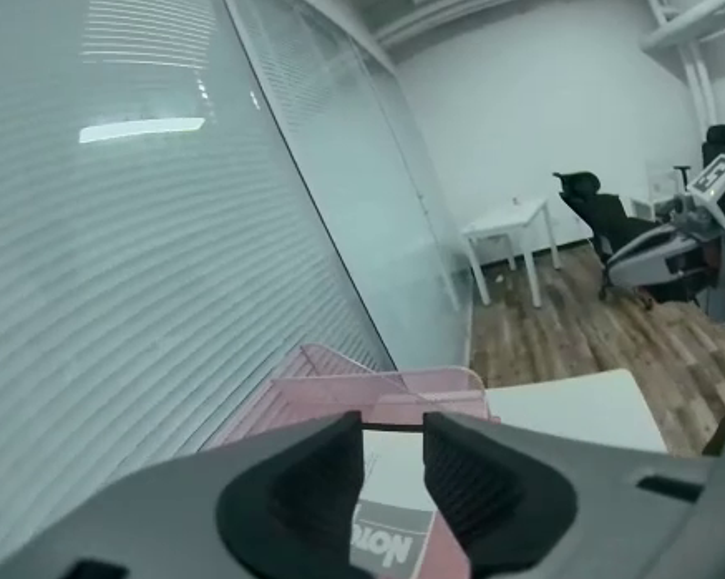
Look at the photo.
Please report the distance between the lens and the organizer @ (422, 394). Report lengths in centimeters. Tell me briefly. -> About 26.6 centimetres.
Depth of pixel (248, 415) from the viewer in centimeters? Tell me briefly. -> Roughly 34.0 centimetres.
Out of pixel (186, 153) and pixel (359, 272), which is closer in? Tell me briefly. -> pixel (186, 153)
What's the camera's distance to pixel (400, 175) in centimeters? Answer in a sentence. -> I'd estimate 136.6 centimetres.
How far would I have to move to get from the organizer @ (422, 394) to pixel (248, 415) in a straight line in centimeters? Tell me briefly. -> 26.1 centimetres or so.
I want the one farther from the camera, pixel (442, 405) or pixel (390, 282). Tell me briefly. -> Pixel (390, 282), by depth.
Estimate depth: pixel (254, 249). Report lengths in centimeters. Tell me briefly. -> Estimated at 45.9 centimetres.
What's the 3D distance pixel (442, 405) to pixel (254, 249) in centimeters? Tell me briefly. -> Around 41.1 centimetres, point to point.
